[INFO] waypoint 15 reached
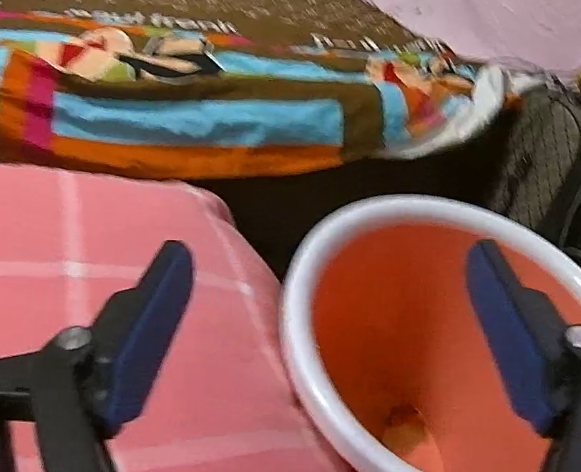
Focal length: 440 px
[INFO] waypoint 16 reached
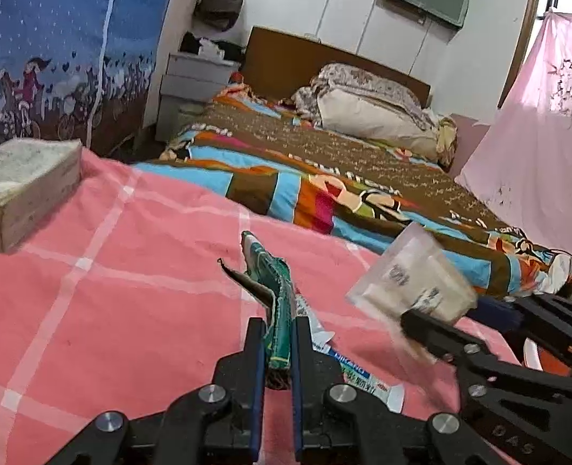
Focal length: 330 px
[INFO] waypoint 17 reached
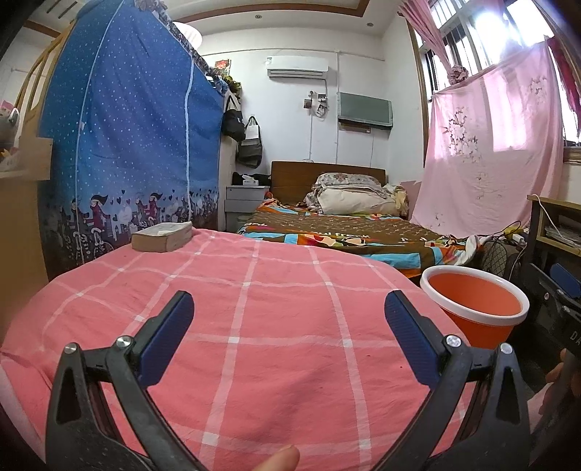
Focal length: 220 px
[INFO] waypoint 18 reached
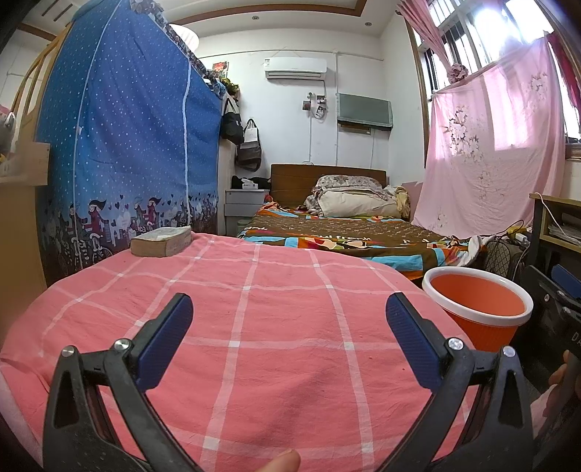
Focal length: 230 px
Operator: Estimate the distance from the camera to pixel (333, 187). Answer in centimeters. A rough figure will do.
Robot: 220 centimetres
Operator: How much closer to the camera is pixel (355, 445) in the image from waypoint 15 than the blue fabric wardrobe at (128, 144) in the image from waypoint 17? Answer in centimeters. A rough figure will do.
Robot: 50 centimetres
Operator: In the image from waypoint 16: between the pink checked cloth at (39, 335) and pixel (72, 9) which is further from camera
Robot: Pixel (72, 9)
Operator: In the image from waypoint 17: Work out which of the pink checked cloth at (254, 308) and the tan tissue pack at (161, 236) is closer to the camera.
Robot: The pink checked cloth
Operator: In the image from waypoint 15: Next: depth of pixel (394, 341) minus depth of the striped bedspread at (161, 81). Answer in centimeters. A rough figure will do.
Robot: -8 centimetres
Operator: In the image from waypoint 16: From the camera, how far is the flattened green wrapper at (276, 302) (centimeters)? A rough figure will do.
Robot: 13 centimetres
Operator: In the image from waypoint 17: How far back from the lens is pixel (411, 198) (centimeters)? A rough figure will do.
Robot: 203 centimetres
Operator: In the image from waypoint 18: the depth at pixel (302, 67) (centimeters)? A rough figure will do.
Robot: 226 centimetres
